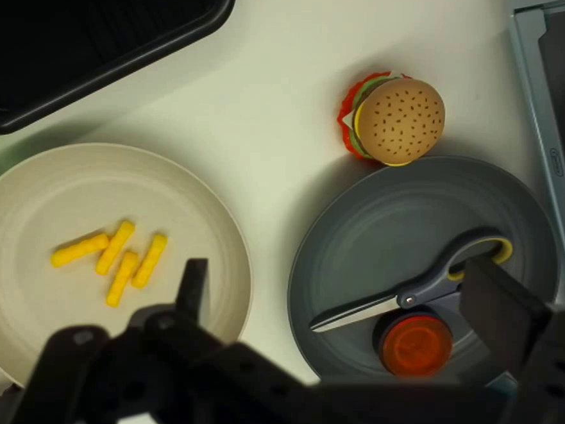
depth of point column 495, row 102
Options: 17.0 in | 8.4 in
17.0 in

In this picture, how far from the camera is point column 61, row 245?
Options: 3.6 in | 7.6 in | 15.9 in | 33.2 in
15.9 in

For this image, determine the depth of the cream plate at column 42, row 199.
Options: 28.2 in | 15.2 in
15.2 in

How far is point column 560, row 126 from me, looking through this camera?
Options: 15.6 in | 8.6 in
15.6 in

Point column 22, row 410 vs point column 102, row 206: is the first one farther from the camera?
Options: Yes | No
No

